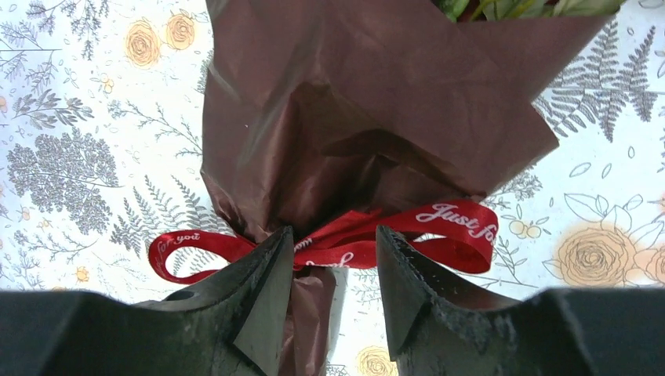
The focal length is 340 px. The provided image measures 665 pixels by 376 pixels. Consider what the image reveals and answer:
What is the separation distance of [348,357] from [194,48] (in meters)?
0.277

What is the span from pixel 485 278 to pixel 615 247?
7.7cm

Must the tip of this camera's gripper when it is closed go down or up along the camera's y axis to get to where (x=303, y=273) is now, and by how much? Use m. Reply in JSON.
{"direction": "down", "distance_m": 0.033}

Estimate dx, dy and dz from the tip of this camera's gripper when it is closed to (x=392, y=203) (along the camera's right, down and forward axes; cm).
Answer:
(3.1, -1.2, 3.0)

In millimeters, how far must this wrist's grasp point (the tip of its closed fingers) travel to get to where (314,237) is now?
48

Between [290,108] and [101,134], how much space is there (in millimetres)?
254

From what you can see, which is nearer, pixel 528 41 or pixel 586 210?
pixel 528 41

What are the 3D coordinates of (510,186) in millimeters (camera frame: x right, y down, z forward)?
(111, -4, 215)

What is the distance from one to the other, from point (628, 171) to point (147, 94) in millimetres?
348

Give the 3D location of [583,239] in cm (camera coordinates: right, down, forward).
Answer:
(15.4, 2.9, 20.8)

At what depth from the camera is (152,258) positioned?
247 mm

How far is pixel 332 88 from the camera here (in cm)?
13.8

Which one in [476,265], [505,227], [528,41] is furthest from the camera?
[505,227]

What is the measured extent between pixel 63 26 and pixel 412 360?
387 millimetres

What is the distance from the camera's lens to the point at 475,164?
0.157 metres

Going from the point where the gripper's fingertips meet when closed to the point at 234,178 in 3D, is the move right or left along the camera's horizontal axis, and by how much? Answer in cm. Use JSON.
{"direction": "left", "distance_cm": 5.7}

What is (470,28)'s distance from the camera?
0.469 ft

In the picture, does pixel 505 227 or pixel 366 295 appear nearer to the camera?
pixel 505 227

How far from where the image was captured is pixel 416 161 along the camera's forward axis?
0.167m

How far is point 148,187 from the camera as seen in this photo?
0.305 meters

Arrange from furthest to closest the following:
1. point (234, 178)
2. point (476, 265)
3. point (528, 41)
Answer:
point (234, 178) > point (476, 265) > point (528, 41)

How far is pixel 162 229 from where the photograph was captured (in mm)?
310

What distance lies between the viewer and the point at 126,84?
289 millimetres

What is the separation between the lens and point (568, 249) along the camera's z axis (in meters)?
0.212

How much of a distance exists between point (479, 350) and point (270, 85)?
14.7 centimetres

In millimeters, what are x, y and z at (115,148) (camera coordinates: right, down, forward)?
(-201, -40, 307)
